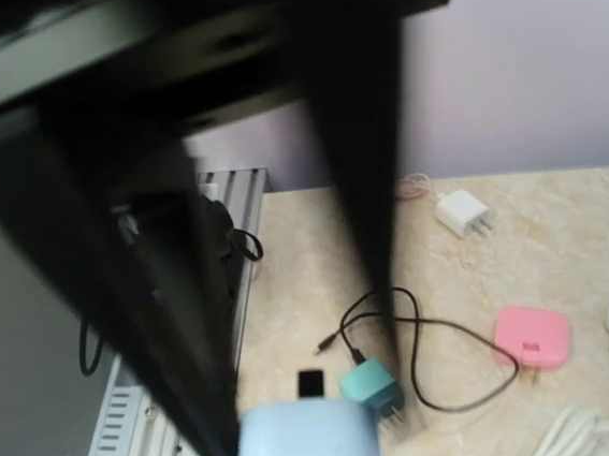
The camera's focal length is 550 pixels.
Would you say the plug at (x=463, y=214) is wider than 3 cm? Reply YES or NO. YES.
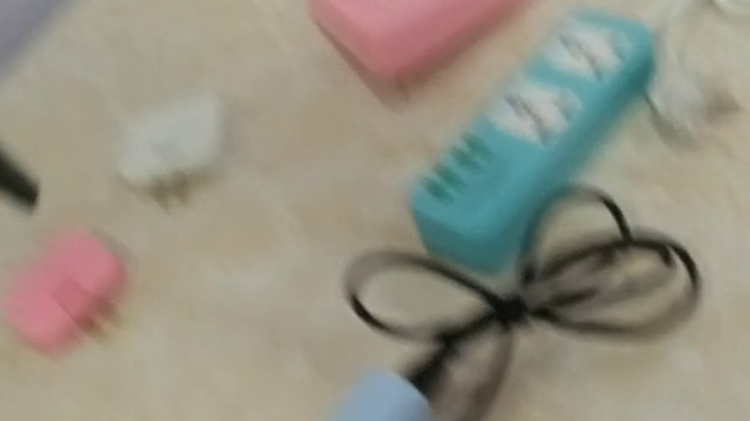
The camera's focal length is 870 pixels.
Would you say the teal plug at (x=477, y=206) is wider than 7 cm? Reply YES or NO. NO.
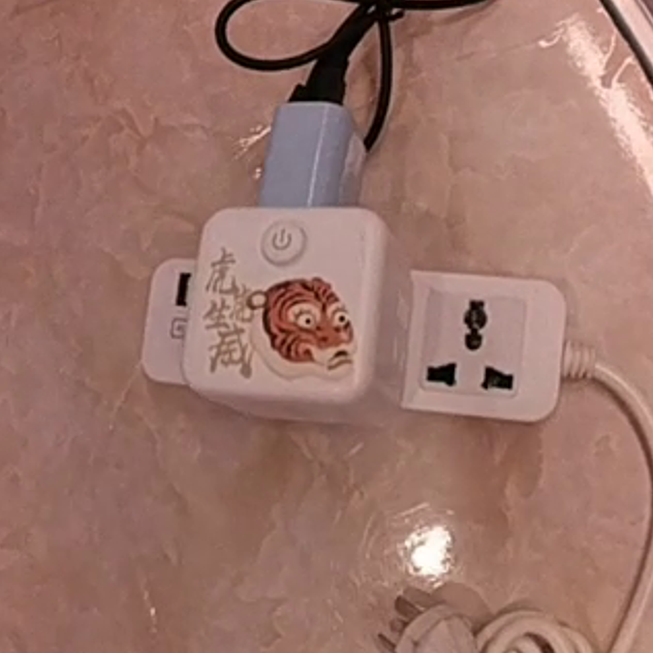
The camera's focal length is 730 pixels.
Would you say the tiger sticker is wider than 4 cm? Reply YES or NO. NO.
